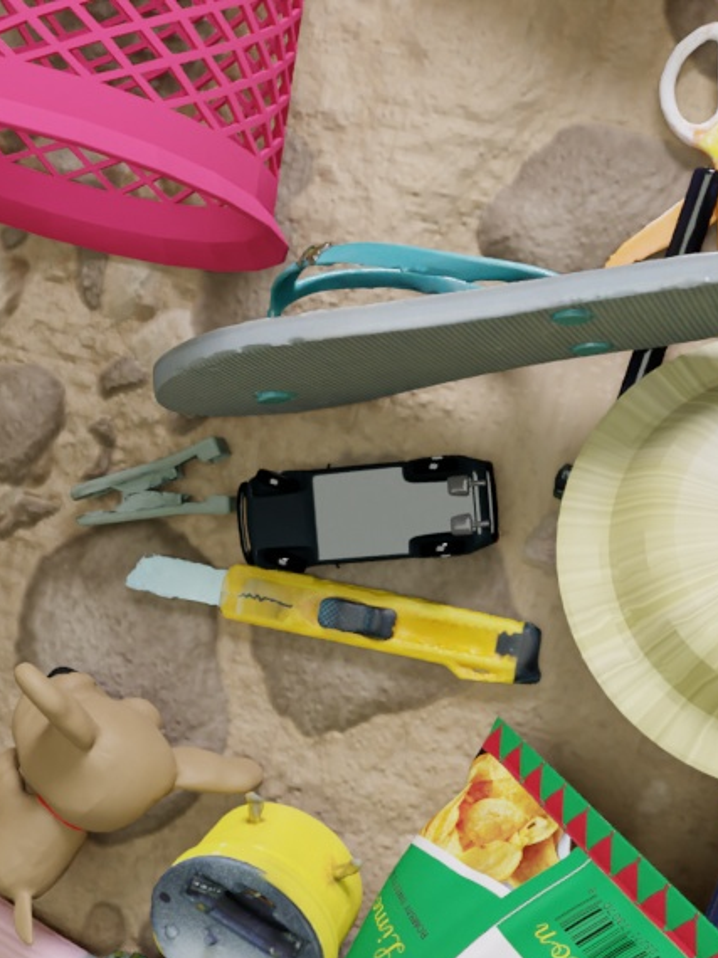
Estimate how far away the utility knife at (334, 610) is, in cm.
67.8
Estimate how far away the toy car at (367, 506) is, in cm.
65.7
